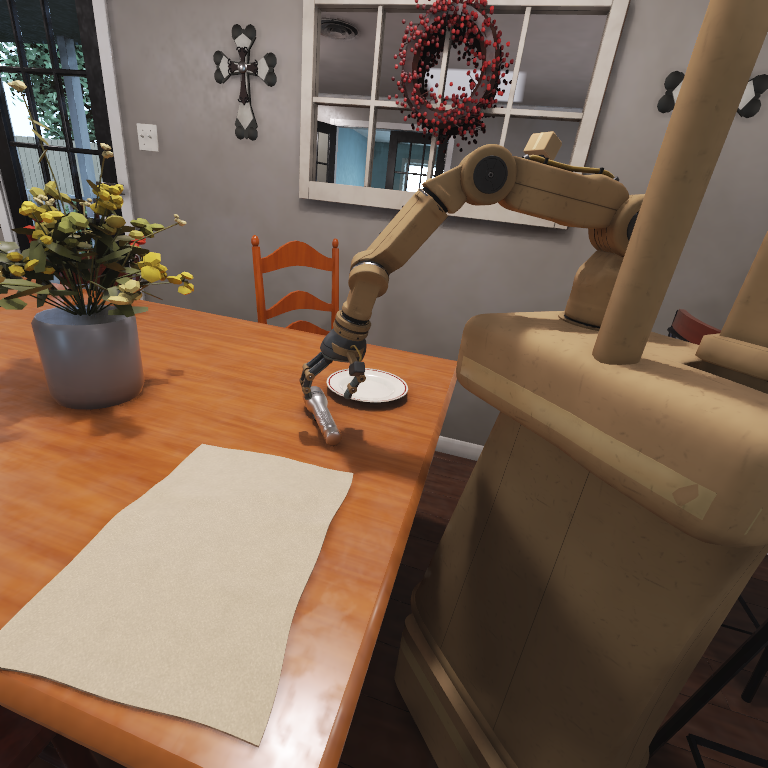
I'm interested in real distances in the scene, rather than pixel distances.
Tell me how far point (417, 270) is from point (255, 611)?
1649 millimetres

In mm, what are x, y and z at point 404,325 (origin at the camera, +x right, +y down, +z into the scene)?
(101, -287, 1958)

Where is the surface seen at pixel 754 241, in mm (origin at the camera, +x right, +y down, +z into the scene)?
(1371, -527, 1477)

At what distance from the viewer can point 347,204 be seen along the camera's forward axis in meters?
1.82

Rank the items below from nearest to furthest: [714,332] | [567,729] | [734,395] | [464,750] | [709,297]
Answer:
1. [734,395]
2. [567,729]
3. [464,750]
4. [714,332]
5. [709,297]

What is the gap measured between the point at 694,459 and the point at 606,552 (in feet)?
0.75

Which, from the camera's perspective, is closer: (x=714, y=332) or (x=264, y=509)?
(x=264, y=509)

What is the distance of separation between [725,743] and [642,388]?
124.5 centimetres

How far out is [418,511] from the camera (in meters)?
1.70

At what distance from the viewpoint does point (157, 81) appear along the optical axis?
6.098ft

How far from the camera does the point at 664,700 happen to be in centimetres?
65.9

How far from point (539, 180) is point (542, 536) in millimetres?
532

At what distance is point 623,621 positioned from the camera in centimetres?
55.0

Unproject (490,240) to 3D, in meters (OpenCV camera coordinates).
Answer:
(0.458, -0.618, 1.717)

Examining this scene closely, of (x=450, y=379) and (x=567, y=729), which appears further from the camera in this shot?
(x=450, y=379)

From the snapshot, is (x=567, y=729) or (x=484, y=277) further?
(x=484, y=277)

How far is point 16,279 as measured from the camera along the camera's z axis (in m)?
0.60

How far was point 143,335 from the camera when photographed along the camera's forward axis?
43.92 inches

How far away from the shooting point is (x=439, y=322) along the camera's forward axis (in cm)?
190.6

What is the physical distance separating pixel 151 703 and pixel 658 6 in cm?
212.4

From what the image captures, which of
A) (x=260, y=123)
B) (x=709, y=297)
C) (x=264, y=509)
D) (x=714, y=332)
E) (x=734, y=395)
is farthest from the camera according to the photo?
(x=260, y=123)

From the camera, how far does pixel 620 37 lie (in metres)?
1.35

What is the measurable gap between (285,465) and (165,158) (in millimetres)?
2058
